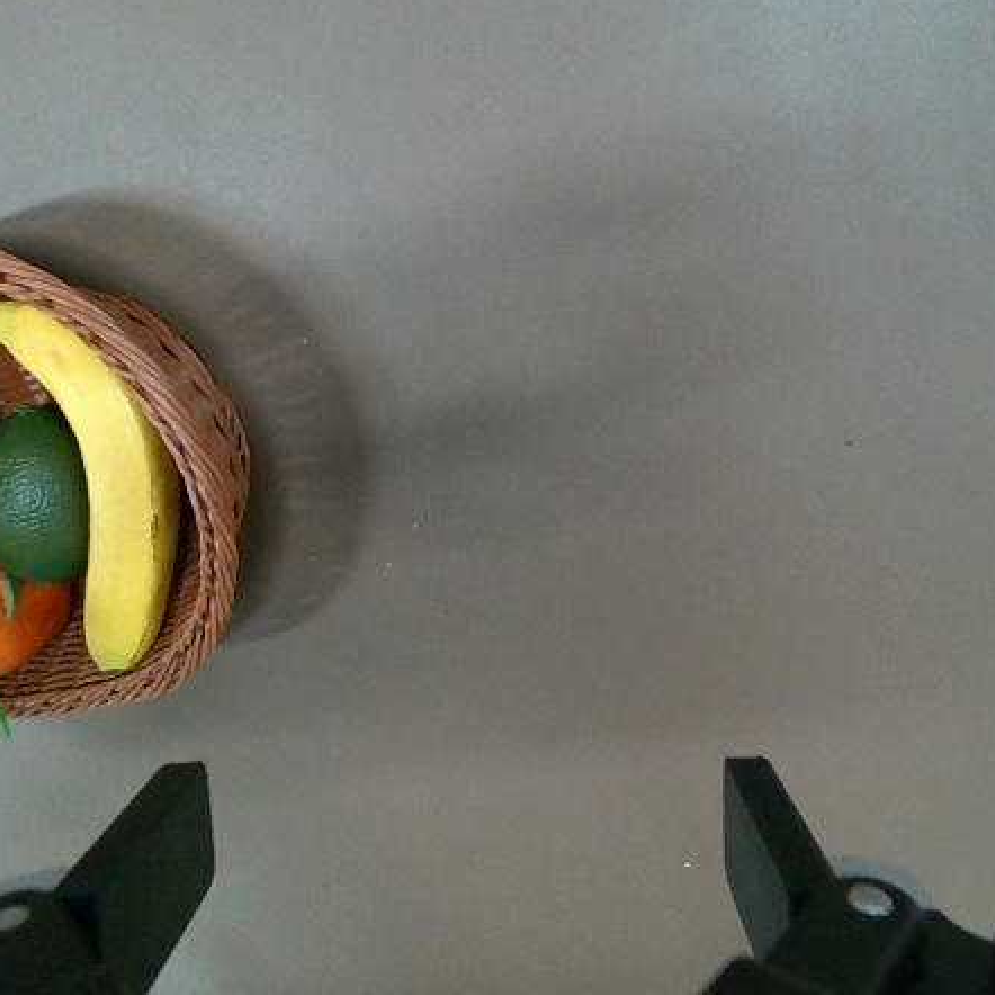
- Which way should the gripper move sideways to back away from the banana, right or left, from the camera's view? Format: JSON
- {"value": "right"}
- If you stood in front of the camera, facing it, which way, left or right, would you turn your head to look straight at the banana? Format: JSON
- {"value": "right"}
